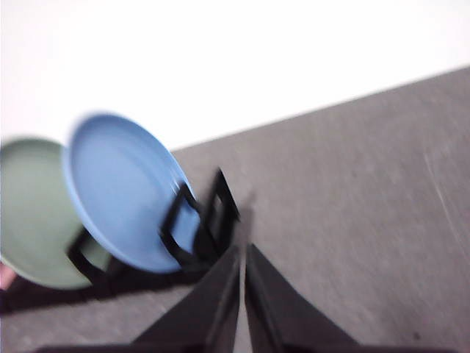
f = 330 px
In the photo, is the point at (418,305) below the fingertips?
yes
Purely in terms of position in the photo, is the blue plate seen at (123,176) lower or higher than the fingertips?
higher
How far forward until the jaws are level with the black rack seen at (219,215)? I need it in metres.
0.26
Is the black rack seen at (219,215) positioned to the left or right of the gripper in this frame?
left
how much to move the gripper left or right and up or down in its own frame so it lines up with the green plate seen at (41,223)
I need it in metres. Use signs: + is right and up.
(-0.25, -0.13)
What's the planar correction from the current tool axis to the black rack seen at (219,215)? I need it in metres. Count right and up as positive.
(-0.03, -0.12)
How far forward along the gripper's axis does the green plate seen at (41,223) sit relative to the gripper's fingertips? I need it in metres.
0.26
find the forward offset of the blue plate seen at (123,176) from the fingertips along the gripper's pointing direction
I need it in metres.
0.27
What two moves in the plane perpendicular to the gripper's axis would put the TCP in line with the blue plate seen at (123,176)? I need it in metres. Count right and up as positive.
(-0.14, -0.08)
